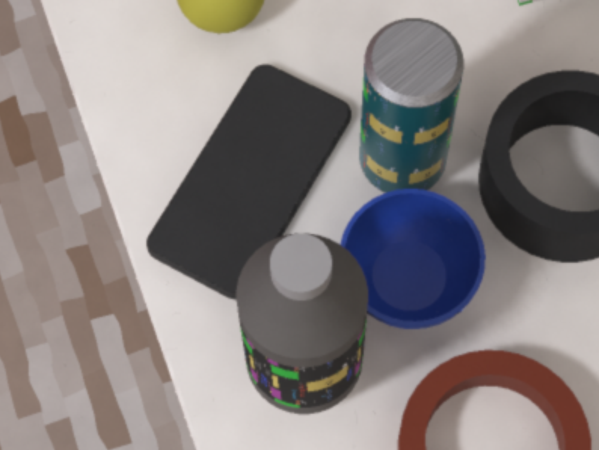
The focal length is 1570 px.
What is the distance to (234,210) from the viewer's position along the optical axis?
3.077ft

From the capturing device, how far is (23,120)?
1819 millimetres

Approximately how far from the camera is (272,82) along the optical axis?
0.968 meters

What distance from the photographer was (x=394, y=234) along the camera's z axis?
93.2 cm

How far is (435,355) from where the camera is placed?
0.913m

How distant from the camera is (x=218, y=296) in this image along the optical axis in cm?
92.7

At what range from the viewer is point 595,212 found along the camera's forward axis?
0.892 meters

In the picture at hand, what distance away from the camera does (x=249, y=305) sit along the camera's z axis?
0.797 m

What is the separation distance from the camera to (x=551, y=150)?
0.958m
